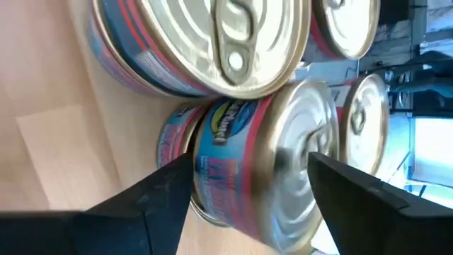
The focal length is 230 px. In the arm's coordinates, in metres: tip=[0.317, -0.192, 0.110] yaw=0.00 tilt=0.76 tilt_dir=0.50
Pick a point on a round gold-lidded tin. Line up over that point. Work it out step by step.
Round gold-lidded tin: pixel (262, 170)
Going straight down, the gripper lands at: (247, 166)
Offset right in the picture ~ -0.005 m, ignoring height (the point only appears right of the landing spot because of the viewpoint)
Offset up in the picture ~ 0.001 m
Picture right, in the arm's axes = (cos(yaw), sin(yaw)) = (cos(0.00), sin(0.00)) = (1.000, 0.000)
Picture up, in the arm's axes = (-sin(yaw), cos(yaw)) = (0.000, 1.000)
Move = offset right * picture right + offset up * picture up = -0.005 * (1.000, 0.000) + 0.001 * (0.000, 1.000) = (-0.005, 0.001) m
Target = tip + move = (0.317, -0.192) + (-0.005, 0.001) = (0.312, -0.191) m
Length of the move = sqrt((-0.005)**2 + 0.001**2) = 0.005 m
Lined up before moving (within 0.02 m)? 0.005 < 0.02, so yes
